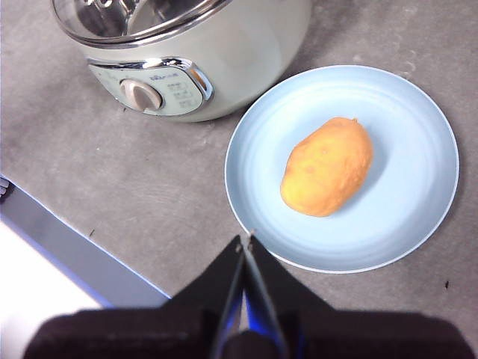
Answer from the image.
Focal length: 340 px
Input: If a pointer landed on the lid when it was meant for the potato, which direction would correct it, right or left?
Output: right
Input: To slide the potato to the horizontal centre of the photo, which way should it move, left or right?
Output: left
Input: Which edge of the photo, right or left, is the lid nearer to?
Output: left
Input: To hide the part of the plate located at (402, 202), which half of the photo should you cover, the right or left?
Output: right
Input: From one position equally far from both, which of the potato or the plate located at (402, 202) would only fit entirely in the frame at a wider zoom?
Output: the plate
